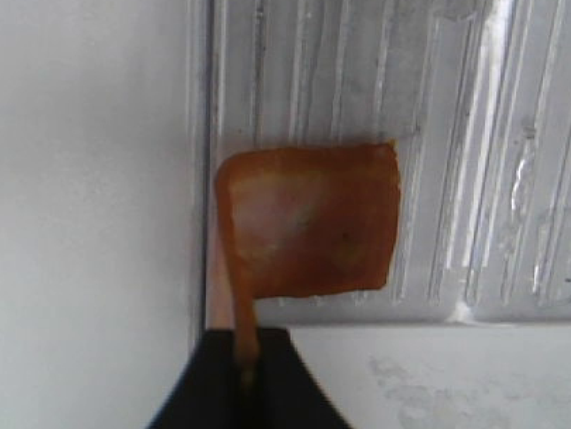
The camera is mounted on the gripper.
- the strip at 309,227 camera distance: 18.8 centimetres
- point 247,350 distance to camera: 10.7 centimetres
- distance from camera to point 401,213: 19.5 centimetres
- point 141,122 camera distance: 17.6 centimetres
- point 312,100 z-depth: 18.0 centimetres
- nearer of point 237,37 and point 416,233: point 237,37
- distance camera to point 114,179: 18.0 centimetres
